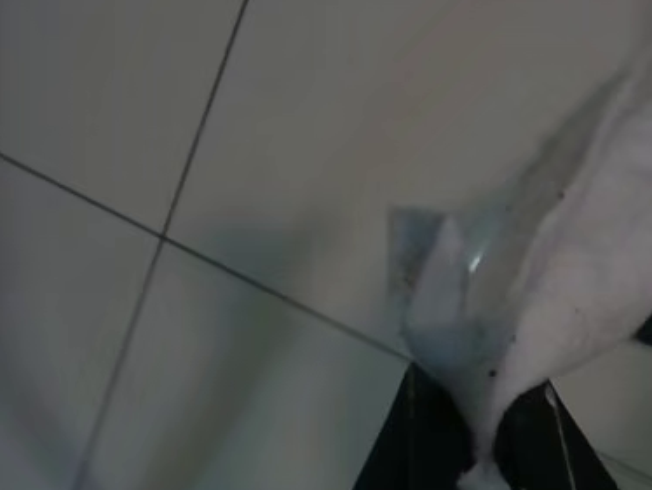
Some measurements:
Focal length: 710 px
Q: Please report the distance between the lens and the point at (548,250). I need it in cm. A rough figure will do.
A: Around 9cm.
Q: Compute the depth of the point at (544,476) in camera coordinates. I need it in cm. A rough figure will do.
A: Around 7cm.
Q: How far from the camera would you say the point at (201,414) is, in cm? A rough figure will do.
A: Around 88cm.
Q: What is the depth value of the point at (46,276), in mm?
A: Around 864mm.
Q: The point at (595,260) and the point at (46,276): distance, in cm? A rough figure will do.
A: Around 85cm.
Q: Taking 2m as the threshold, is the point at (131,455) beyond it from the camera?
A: No.
